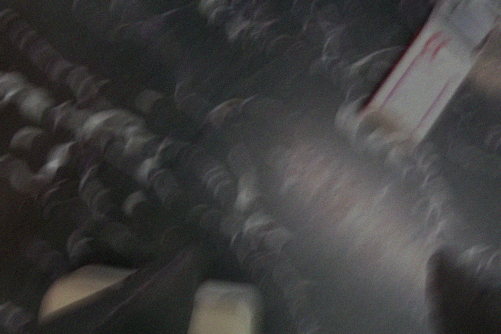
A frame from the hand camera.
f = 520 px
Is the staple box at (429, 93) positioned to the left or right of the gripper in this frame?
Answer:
Right
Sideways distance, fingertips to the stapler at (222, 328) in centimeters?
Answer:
Left by 4.5 centimeters
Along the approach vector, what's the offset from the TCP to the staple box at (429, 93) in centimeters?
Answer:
Approximately 16.8 centimeters
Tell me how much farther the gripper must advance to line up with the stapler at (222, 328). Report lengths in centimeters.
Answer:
Approximately 3.1 centimeters
